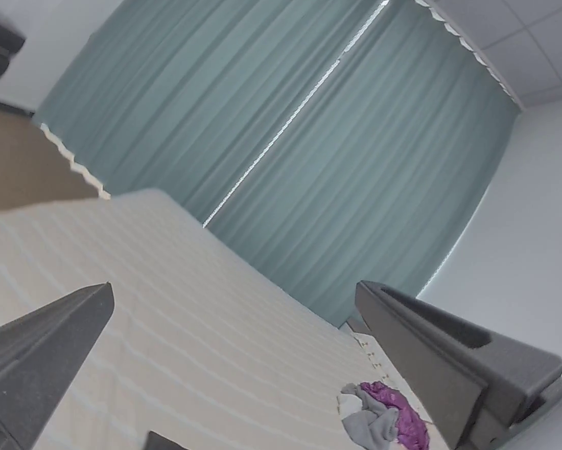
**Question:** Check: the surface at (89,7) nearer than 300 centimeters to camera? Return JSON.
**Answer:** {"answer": true}

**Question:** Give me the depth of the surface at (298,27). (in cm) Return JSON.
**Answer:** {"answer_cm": 158.5}

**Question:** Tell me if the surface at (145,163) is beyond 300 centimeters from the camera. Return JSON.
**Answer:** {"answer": false}

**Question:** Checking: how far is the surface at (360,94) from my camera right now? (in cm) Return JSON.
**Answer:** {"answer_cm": 174.6}

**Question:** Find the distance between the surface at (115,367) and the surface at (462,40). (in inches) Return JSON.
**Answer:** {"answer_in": 117.1}

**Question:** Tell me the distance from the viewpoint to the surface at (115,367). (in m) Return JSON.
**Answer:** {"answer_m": 0.384}

